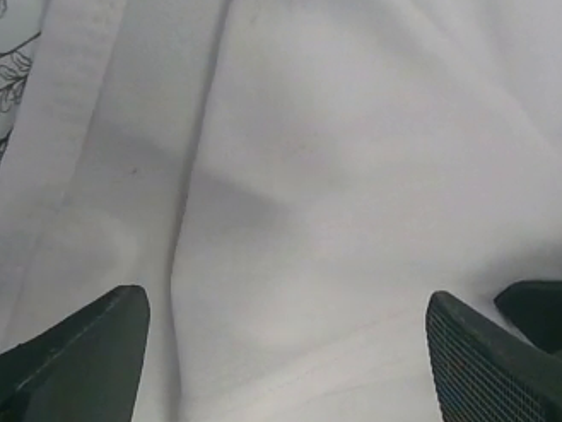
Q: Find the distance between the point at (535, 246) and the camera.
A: 24.7 cm.
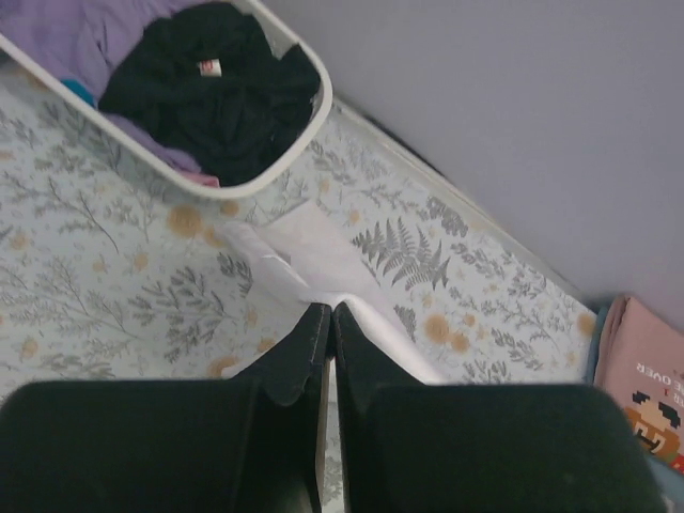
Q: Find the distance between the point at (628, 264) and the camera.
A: 61.7 cm.
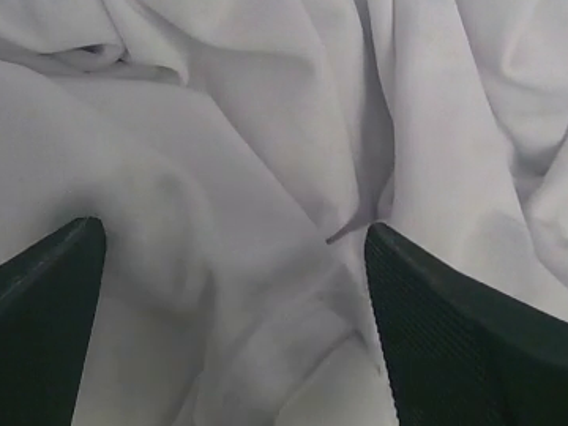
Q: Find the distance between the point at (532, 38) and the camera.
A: 18.1 cm.
